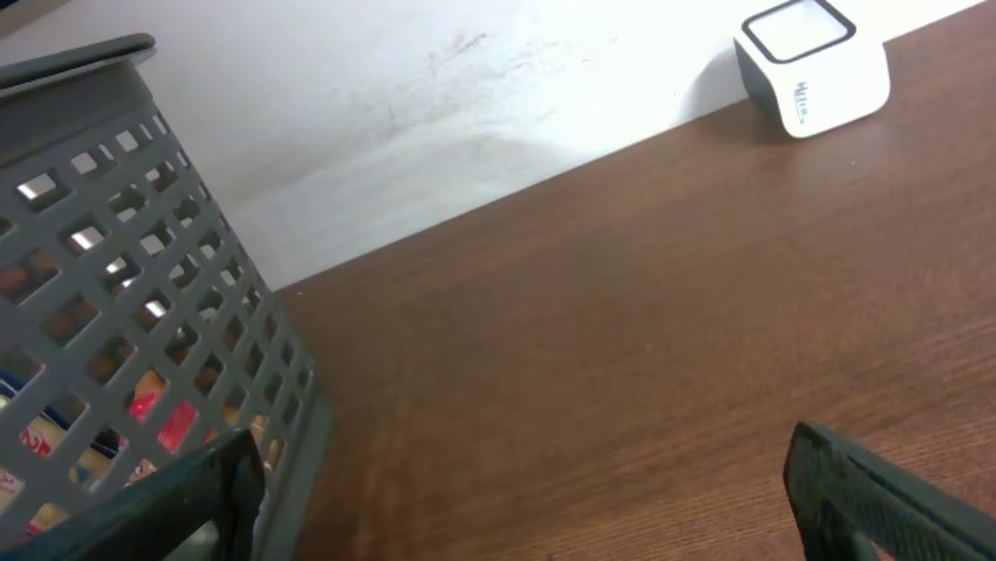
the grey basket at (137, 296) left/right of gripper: Left.
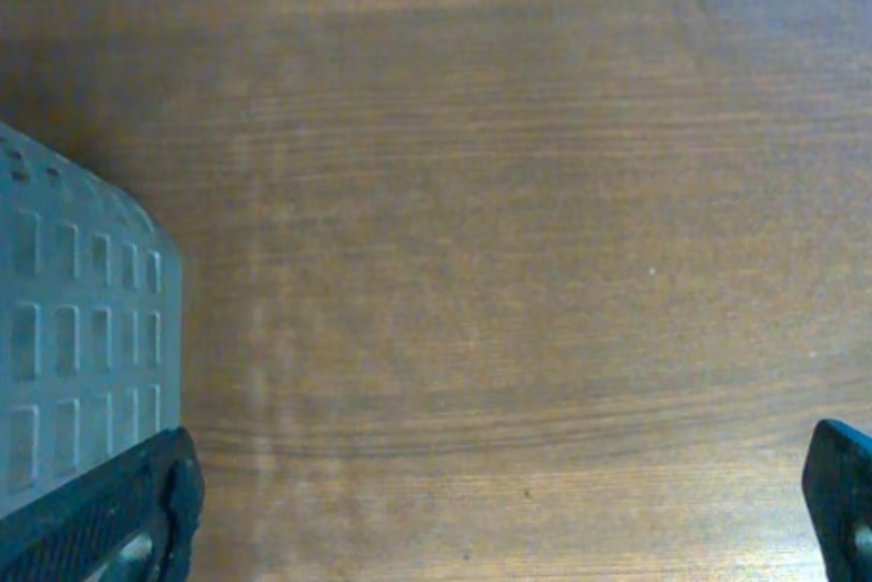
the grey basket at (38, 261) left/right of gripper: Left.
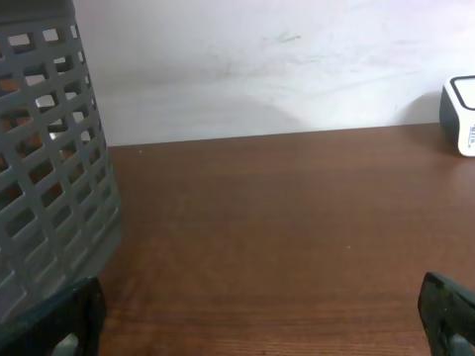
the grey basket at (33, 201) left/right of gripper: Left.
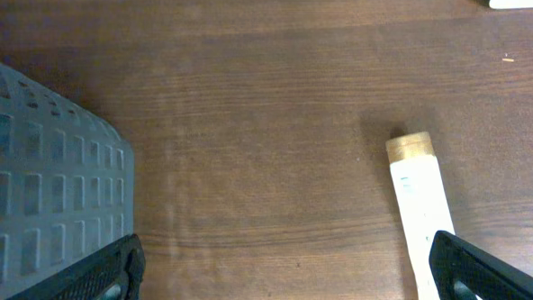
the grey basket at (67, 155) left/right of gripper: Left.
